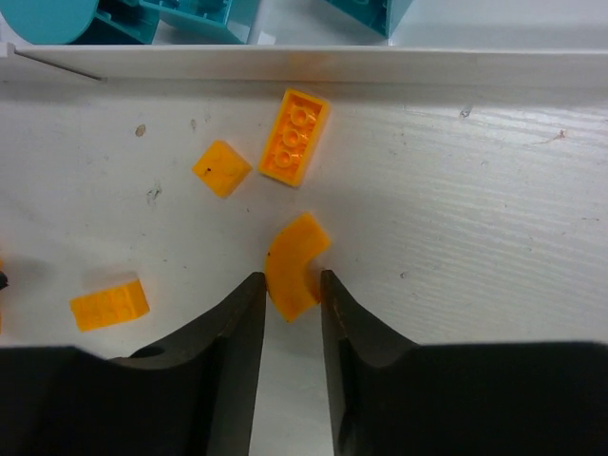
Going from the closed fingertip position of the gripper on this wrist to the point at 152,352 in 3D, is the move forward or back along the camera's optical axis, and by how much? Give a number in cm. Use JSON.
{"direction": "back", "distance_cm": 7.7}

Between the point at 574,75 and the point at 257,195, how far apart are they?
0.368 feet

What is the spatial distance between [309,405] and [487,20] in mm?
163

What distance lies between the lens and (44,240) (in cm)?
17.7

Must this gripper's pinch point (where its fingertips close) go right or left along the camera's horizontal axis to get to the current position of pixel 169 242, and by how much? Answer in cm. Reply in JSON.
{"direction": "left", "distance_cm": 5.4}

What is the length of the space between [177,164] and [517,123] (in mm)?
131

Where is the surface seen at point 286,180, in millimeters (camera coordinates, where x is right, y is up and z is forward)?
(-7, 18, 138)

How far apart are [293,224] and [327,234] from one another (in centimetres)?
1.4

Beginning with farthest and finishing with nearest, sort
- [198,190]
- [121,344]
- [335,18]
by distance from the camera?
[121,344]
[198,190]
[335,18]

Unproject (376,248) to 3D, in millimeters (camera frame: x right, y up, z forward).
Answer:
(28, -7, 147)

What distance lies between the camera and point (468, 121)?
0.13 metres

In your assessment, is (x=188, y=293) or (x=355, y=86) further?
(x=188, y=293)

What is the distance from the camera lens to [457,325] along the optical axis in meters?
0.14

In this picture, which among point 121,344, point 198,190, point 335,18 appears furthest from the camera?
point 121,344

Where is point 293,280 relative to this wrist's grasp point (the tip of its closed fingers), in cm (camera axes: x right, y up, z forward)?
(0.0, -0.1, 0.0)

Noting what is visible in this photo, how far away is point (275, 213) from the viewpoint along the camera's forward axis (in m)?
0.15

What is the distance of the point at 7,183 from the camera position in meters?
0.17

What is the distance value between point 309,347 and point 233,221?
6.2cm

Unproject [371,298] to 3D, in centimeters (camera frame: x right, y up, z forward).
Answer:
(2.6, -2.7, 15.0)

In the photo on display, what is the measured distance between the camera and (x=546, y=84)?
0.12 meters

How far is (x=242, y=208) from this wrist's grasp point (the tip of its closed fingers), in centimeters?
3.6

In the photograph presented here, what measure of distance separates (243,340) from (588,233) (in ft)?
0.41

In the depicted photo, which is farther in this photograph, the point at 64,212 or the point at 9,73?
the point at 64,212

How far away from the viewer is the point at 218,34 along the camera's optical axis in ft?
0.41

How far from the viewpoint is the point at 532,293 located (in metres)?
0.14

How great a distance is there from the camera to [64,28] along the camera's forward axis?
0.12m
